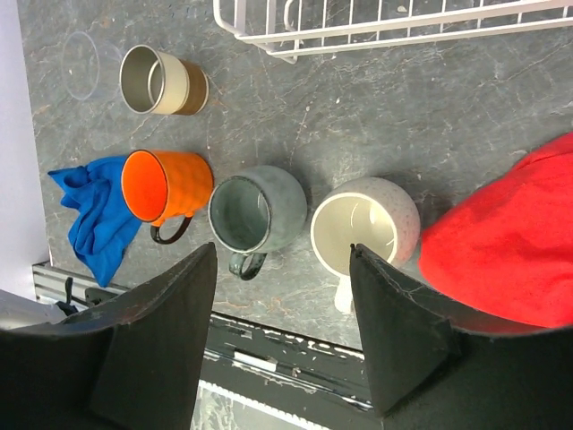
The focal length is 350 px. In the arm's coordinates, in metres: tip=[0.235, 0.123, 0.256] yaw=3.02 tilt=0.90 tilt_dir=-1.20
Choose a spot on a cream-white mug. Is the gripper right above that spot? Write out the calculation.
Cream-white mug: at (380, 202)
Going straight down, the gripper lands at: (381, 216)
Error right in the image ~ -0.001 m
Error up in the image ~ 0.011 m
Image right, in the arm's axes = (cos(yaw), sin(yaw)) = (cos(3.02), sin(3.02)) = (-0.993, 0.121)
Image up, in the arm's axes = (-sin(yaw), cos(yaw)) = (-0.121, -0.993)
Move = error right * image right + error up * image up = -0.001 * (-0.993, 0.121) + 0.011 * (-0.121, -0.993) = (0.000, -0.011) m
Target = tip + move = (0.235, 0.123) + (0.000, -0.011) = (0.235, 0.112) m
Length of the move = sqrt(0.000**2 + (-0.011)**2) = 0.011 m
Lined up (within 0.02 m)? 0.011 < 0.02, so yes
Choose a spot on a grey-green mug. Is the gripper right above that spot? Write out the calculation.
Grey-green mug: at (257, 206)
Going straight down, the gripper lands at: (381, 216)
Error right in the image ~ -0.162 m
Error up in the image ~ -0.006 m (as if seen from straight overhead; perspective puts the point's pixel above the landing spot)
Image right, in the arm's axes = (cos(yaw), sin(yaw)) = (cos(3.02), sin(3.02)) = (-0.993, 0.121)
Image up, in the arm's axes = (-sin(yaw), cos(yaw)) = (-0.121, -0.993)
Move = error right * image right + error up * image up = -0.162 * (-0.993, 0.121) + (-0.006) * (-0.121, -0.993) = (0.162, -0.014) m
Target = tip + move = (0.235, 0.123) + (0.162, -0.014) = (0.397, 0.109) m
Length of the move = sqrt(0.162**2 + (-0.014)**2) = 0.163 m
Lined up (within 0.02 m)? 0.163 >= 0.02, so no
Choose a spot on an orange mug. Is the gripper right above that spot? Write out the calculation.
Orange mug: at (170, 174)
Going straight down, the gripper lands at: (381, 216)
Error right in the image ~ -0.250 m
Error up in the image ~ 0.032 m
Image right, in the arm's axes = (cos(yaw), sin(yaw)) = (cos(3.02), sin(3.02)) = (-0.993, 0.121)
Image up, in the arm's axes = (-sin(yaw), cos(yaw)) = (-0.121, -0.993)
Move = error right * image right + error up * image up = -0.250 * (-0.993, 0.121) + 0.032 * (-0.121, -0.993) = (0.244, -0.062) m
Target = tip + move = (0.235, 0.123) + (0.244, -0.062) = (0.479, 0.061) m
Length of the move = sqrt(0.244**2 + (-0.062)**2) = 0.252 m
Lined up (within 0.02 m)? 0.252 >= 0.02, so no
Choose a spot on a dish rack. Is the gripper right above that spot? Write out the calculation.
Dish rack: at (257, 17)
Going straight down, the gripper lands at: (381, 216)
Error right in the image ~ -0.175 m
Error up in the image ~ 0.217 m
Image right, in the arm's axes = (cos(yaw), sin(yaw)) = (cos(3.02), sin(3.02)) = (-0.993, 0.121)
Image up, in the arm's axes = (-sin(yaw), cos(yaw)) = (-0.121, -0.993)
Move = error right * image right + error up * image up = -0.175 * (-0.993, 0.121) + 0.217 * (-0.121, -0.993) = (0.148, -0.237) m
Target = tip + move = (0.235, 0.123) + (0.148, -0.237) = (0.383, -0.114) m
Length of the move = sqrt(0.148**2 + (-0.237)**2) = 0.279 m
Lined up (within 0.02 m)? 0.279 >= 0.02, so no
